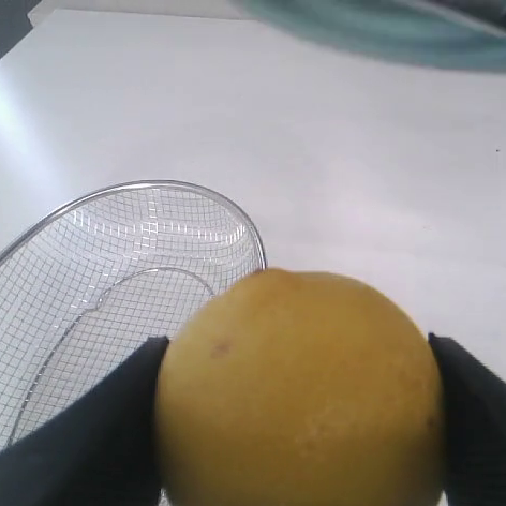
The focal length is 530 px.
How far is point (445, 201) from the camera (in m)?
0.48
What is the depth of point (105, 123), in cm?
62.8
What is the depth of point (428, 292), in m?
0.41
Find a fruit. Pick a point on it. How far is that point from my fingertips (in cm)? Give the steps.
Where the fingertips would meet: pixel (300, 373), depth ≈ 12.0 cm
Fruit: pixel (300, 393), depth ≈ 8.3 cm
Ahead = object depth − fingertip depth = 8.3 − 12.0 = -3.7 cm
Right of the fingertips ≈ 0.0 cm
Down from the fingertips ≈ -0.7 cm
Straight-line distance = √(ahead² + right² + down²) = √((-3.7)² + 0.0² + (-0.7)²) = 3.8 cm
